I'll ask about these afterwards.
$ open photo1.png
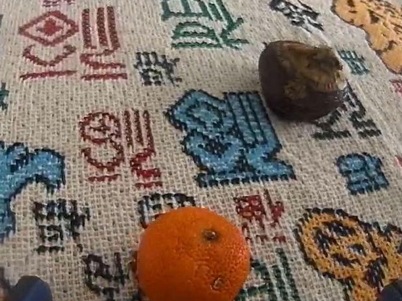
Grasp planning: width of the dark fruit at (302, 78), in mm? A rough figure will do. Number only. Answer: 37
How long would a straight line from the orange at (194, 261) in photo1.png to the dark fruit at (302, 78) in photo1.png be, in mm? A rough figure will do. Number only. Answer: 95
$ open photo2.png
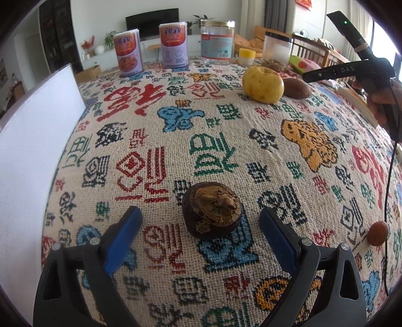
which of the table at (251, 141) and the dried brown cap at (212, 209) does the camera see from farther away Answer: table
